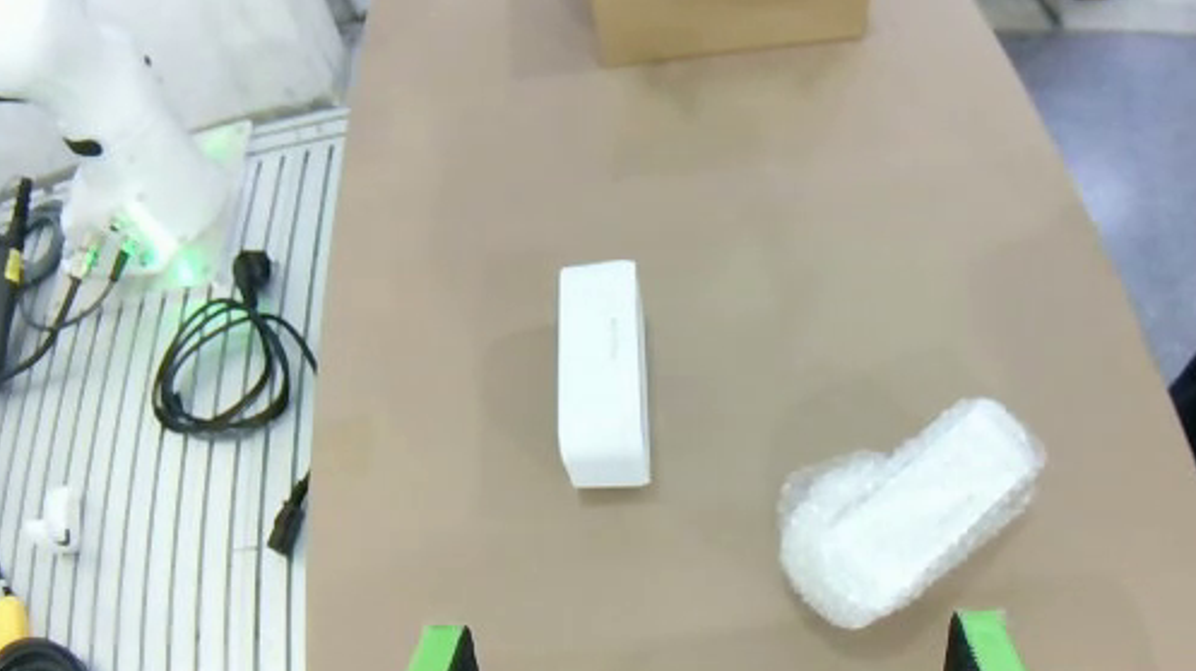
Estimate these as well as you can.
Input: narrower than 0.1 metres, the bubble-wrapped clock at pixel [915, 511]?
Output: yep
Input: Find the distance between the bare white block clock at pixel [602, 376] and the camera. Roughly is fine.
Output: approximately 0.50 metres
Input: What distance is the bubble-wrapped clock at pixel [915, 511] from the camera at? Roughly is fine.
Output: approximately 0.44 metres
